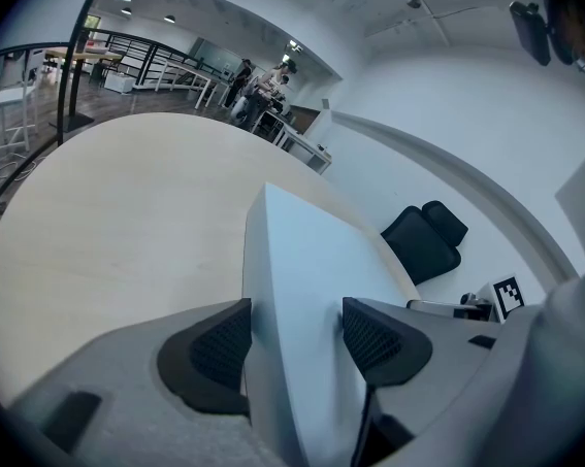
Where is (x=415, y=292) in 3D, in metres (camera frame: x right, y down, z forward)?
(0.464, 0.232, 0.482)

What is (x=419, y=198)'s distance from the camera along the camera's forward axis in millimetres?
994

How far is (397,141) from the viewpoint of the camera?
1260mm

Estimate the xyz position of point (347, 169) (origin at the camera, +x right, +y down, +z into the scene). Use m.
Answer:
(0.694, -0.814, 1.817)

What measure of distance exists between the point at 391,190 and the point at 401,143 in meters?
0.541

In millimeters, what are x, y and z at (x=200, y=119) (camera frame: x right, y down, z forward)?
(-279, -337, 361)

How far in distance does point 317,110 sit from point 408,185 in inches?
122.13

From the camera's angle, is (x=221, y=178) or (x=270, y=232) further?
(x=221, y=178)

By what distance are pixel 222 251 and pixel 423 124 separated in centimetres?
170.8

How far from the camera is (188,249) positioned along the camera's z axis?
0.143 meters

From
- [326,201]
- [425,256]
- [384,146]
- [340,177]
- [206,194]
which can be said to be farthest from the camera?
[340,177]

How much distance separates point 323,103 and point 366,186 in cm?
236.4

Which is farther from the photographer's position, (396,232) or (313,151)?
(313,151)

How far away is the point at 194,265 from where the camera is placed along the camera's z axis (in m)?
0.138

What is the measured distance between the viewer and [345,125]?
6.982 feet

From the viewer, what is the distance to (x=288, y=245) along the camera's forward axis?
0.453ft

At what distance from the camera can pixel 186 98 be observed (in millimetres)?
2543

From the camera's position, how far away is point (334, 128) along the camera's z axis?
7.769 feet

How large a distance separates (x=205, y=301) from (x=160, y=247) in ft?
0.219

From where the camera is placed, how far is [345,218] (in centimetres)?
55.4

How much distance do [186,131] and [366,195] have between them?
155.9 centimetres

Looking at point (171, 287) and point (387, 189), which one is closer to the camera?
point (171, 287)

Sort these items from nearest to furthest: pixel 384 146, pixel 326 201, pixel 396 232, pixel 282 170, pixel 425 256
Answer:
pixel 282 170
pixel 326 201
pixel 425 256
pixel 396 232
pixel 384 146
